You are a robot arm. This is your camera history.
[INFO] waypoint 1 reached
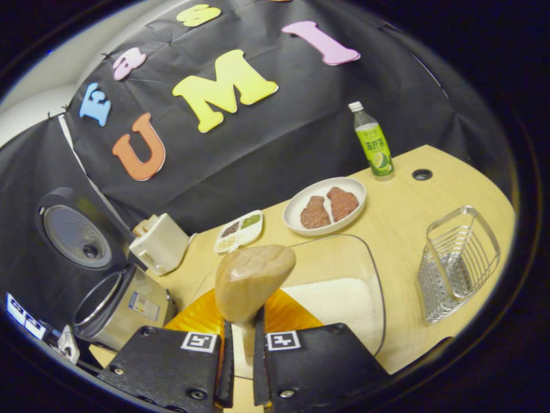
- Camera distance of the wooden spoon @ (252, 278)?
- 70 millimetres from the camera.
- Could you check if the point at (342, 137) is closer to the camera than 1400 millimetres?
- yes
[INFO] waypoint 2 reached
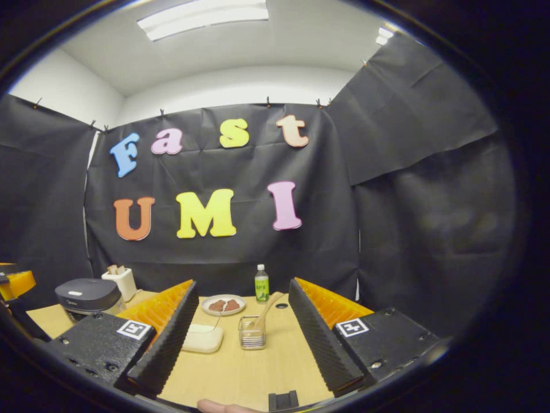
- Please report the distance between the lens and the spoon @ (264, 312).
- Depth: 468 millimetres.
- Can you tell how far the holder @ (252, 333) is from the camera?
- The holder @ (252, 333) sits about 405 millimetres away.
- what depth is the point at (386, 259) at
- 828 millimetres, roughly.
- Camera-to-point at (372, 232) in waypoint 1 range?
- It's roughly 300 millimetres from the lens.
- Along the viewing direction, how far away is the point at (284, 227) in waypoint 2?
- 1045 millimetres from the camera.
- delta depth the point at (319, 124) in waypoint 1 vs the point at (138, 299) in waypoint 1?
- Approximately 352 millimetres.
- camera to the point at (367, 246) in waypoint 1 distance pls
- 277 millimetres from the camera.
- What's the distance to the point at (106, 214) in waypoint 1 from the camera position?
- About 697 millimetres from the camera.
